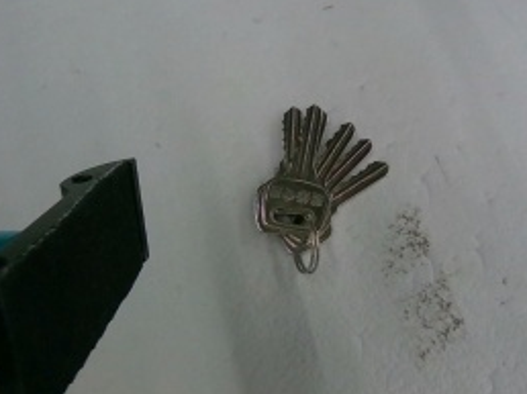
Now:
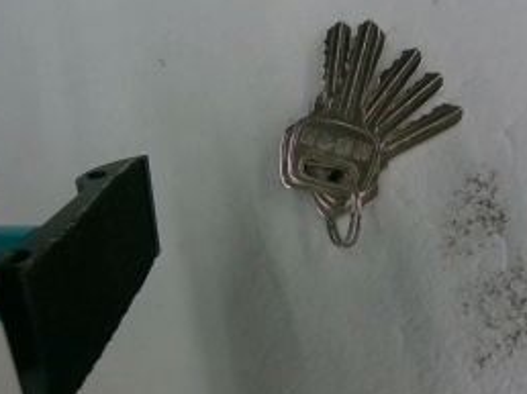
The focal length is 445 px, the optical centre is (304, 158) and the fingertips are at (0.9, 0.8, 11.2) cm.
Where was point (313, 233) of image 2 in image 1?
[284, 267]
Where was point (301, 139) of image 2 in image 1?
[270, 194]
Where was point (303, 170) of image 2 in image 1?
[273, 217]
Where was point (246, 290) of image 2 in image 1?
[234, 319]
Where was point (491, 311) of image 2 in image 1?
[425, 315]
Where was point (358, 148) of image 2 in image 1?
[313, 197]
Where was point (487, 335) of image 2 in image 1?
[425, 334]
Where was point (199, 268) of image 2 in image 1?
[196, 304]
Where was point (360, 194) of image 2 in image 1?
[318, 233]
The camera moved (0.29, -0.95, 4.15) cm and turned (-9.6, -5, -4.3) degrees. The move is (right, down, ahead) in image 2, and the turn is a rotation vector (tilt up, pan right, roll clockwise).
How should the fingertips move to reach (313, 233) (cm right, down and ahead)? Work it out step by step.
Same point in image 1: (284, 267)
Lens distortion: small
Corrected for the turn = (284, 267) rotated by (9.6, 5, 4.3) degrees = (318, 190)
Parallax in y = 190 - 233 = -43 px
Pixels from centre = 190 - 158 = 32 px
Depth = (focal length × move down - pixels from centre × move ahead) / parallax = (445 × (-0.95) - 32 × 4.15) / (-43) = (-422.75 - 132.8) / (-43) = -555.55 / (-43) = 12.9 cm
Right of the camera = (x - centre x) × depth / focal length = (313 - 304) × 12.9 / 445 = 0.3 cm
Down from the camera = (y - centre y) × depth / focal length = (233 - 158) × 12.9 / 445 = 2.2 cm
From the fingertips = (right, down, depth) - fingertips = (0.3, 2.2, 12.9) - (0.9, 0.8, 11.2) = (-0.6, 1.4, 1.7) cm
Is that point where the fingertips would close? no
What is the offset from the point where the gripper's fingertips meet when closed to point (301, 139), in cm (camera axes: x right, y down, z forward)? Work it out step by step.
Same point in image 1: (270, 194)
Lens distortion: small
Corrected for the turn = (270, 194) rotated by (9.6, 5, 4.3) degrees = (309, 118)
Parallax in y = 118 - 139 = -21 px
Pixels from centre = 118 - 158 = -40 px
Depth = (focal length × move down - pixels from centre × move ahead) / parallax = (445 × (-0.95) - (-40) × 4.15) / (-21) = (-422.75 - (-166)) / (-21) = -256.75 / (-21) = 12.2 cm
Right of the camera = (x - centre x) × depth / focal length = (301 - 304) × 12.2 / 445 = -0.1 cm
Down from the camera = (y - centre y) × depth / focal length = (139 - 158) × 12.2 / 445 = -0.5 cm
From the fingertips = (right, down, depth) - fingertips = (-0.1, -0.5, 12.2) - (0.9, 0.8, 11.2) = (-1.0, -1.3, 1.0) cm
Is that point where the fingertips would close? maybe
